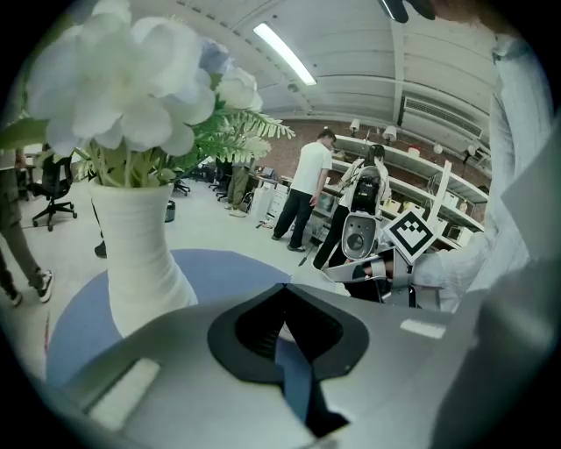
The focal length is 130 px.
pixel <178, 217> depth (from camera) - 1.57 metres.
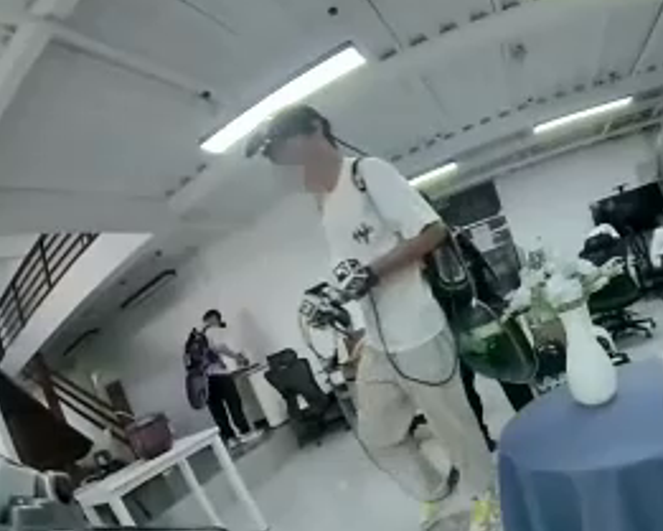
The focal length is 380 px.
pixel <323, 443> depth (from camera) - 3.86 metres.
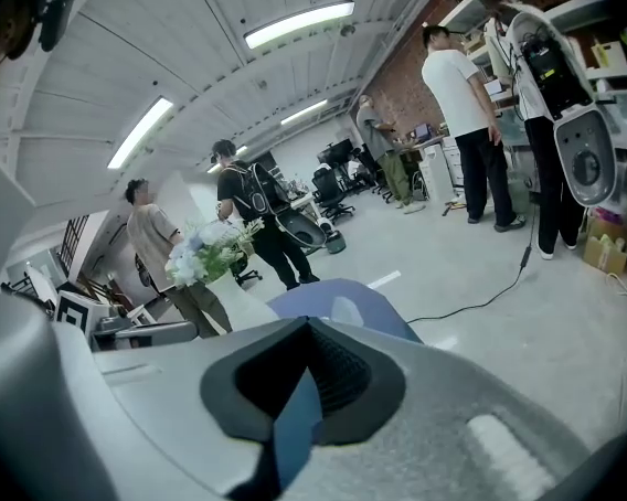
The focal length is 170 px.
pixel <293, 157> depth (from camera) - 4.36 metres.
